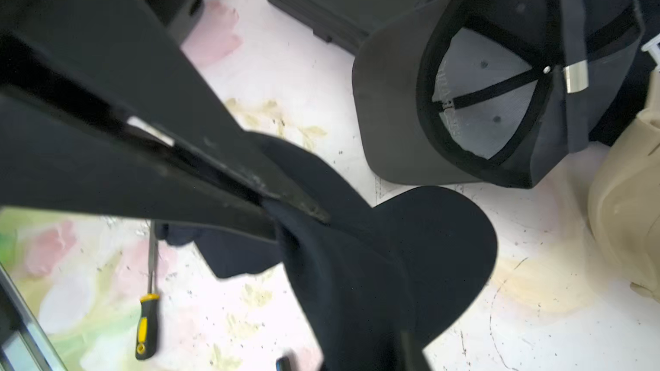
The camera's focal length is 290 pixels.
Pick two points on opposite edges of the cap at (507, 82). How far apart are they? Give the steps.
Real span ≈ 18.0 cm
Endpoints: (436, 0), (567, 152)
Apparent span = √((567 − 436)² + (152 − 0)²) = 201 px
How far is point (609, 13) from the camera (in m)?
0.252
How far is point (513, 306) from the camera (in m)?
0.301
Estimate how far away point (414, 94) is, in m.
0.331
